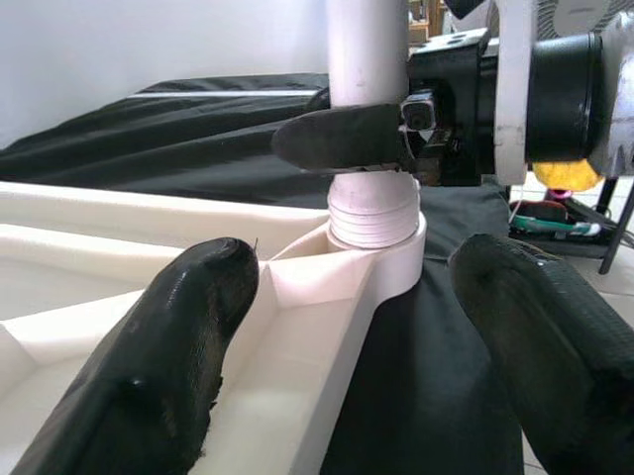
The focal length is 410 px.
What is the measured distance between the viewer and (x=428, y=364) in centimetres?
18.8

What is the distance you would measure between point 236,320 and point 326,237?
14.6 cm

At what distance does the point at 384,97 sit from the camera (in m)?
0.166

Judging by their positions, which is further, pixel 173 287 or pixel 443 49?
pixel 443 49

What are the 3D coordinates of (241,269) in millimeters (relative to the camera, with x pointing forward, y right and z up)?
(89, -17, -7)

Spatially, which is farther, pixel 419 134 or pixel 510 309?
pixel 419 134

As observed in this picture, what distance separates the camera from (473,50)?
14.1 cm

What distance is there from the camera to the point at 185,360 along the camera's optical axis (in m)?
0.063

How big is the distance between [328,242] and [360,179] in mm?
48

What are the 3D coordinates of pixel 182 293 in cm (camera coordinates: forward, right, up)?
(7.0, -2.4, -1.0)

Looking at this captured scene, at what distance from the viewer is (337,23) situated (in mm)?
164

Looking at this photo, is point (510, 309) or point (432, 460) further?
point (432, 460)

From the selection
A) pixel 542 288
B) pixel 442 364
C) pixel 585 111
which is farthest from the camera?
pixel 442 364

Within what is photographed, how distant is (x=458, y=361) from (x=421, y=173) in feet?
0.295

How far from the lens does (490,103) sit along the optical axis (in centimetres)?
14.4

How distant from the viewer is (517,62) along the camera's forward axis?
13.5cm

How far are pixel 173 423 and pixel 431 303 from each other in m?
0.182

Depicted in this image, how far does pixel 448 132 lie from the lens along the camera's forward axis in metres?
0.155

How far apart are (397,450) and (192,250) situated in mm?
121

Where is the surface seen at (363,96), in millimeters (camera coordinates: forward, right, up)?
(168, 18, 58)

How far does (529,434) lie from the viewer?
0.069 meters

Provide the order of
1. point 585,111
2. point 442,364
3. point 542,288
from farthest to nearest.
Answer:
point 442,364
point 585,111
point 542,288
